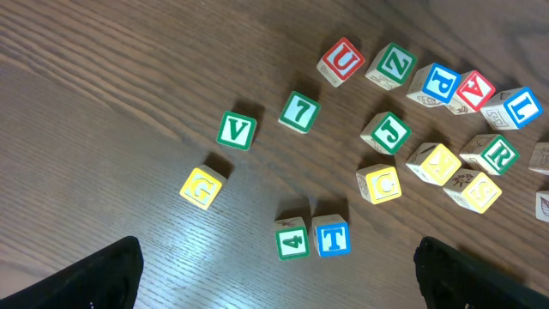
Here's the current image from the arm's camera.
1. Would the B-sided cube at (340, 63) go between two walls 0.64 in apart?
no
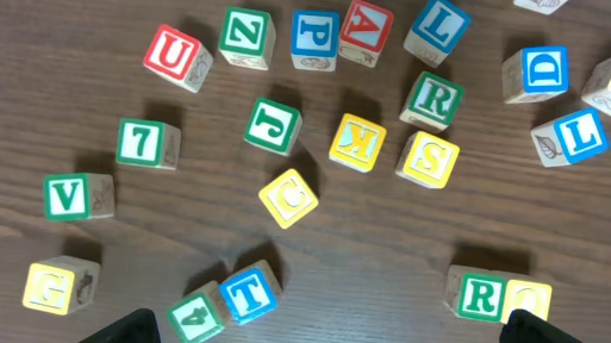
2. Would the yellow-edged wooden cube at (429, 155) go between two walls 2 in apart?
yes
